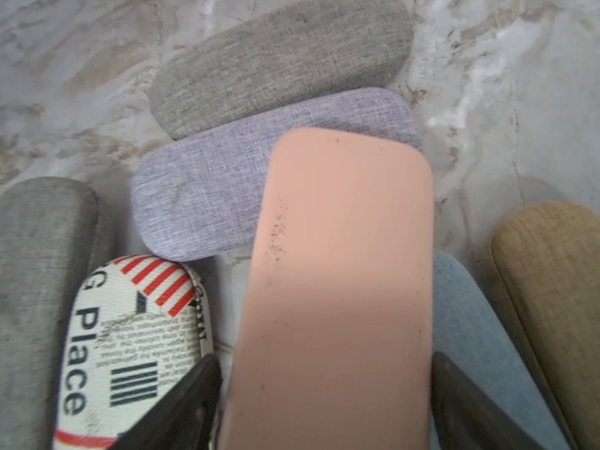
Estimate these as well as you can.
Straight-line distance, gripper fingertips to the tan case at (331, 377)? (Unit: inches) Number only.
0.7
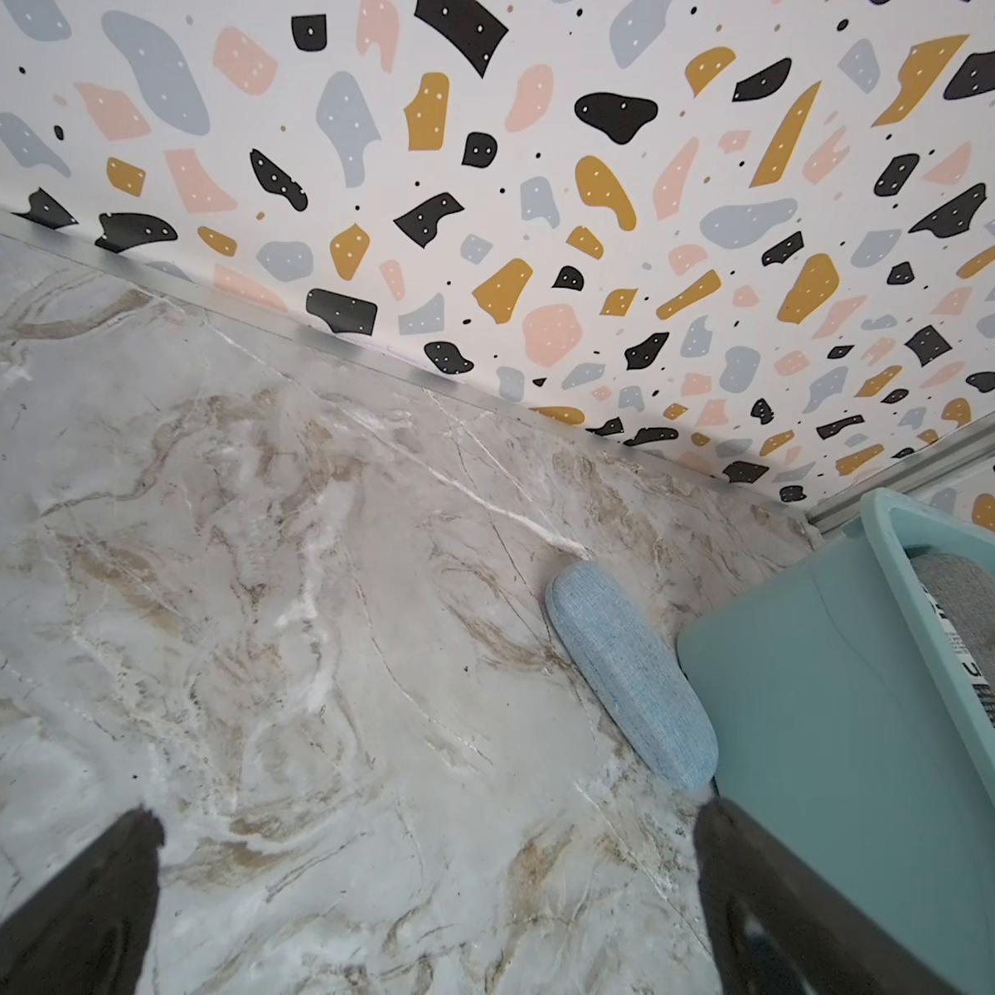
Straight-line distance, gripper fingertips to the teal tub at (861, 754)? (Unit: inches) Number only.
13.3
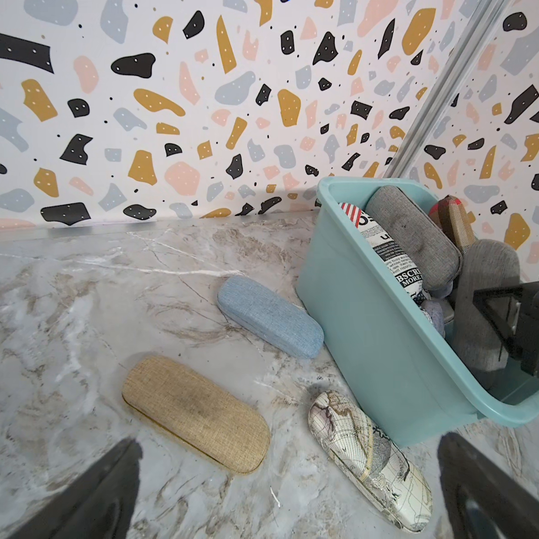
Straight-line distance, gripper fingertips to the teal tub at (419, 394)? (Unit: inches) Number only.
10.1
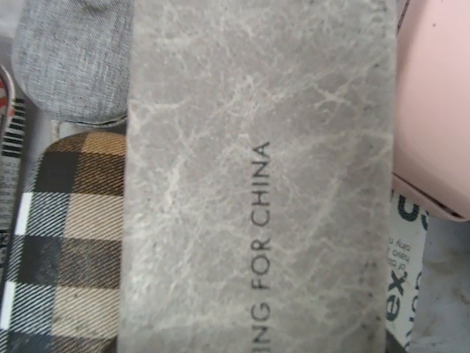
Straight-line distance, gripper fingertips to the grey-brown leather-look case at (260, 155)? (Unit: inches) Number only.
2.3
